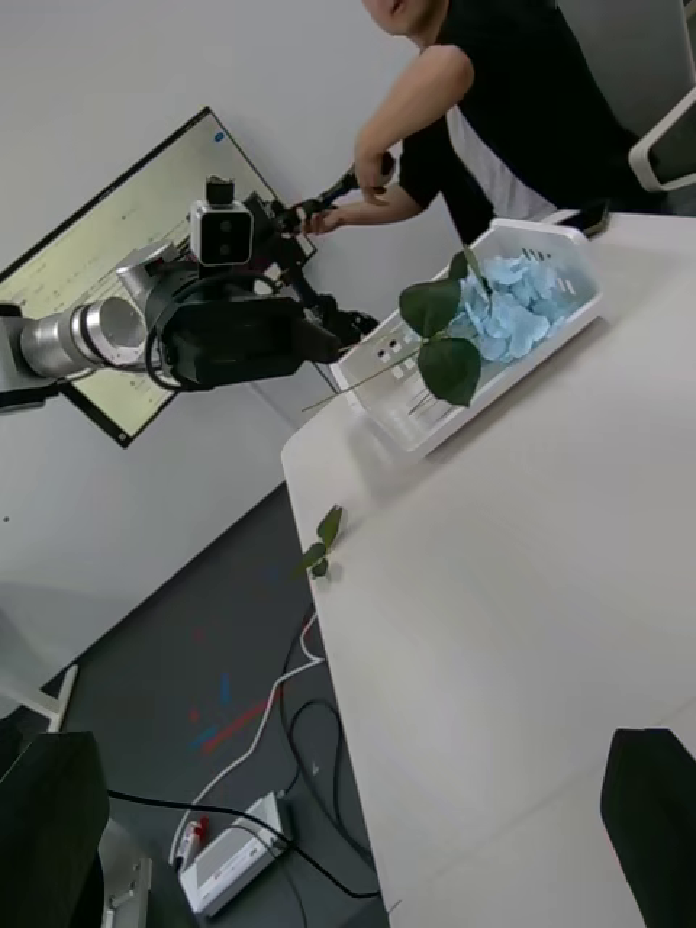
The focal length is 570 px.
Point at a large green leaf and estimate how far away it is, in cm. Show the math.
Position in the image: (428, 311)
Edges: (400, 308), (457, 308)
Span in the image = 457 - 400 = 57 px
Physical span ≈ 7.7 cm
Depth = focal length · physical span / span in the image = 570 · 7.7 / 57 = 77.0 cm
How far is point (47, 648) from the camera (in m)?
2.958
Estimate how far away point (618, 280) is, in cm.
79.8
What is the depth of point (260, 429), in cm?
266.9
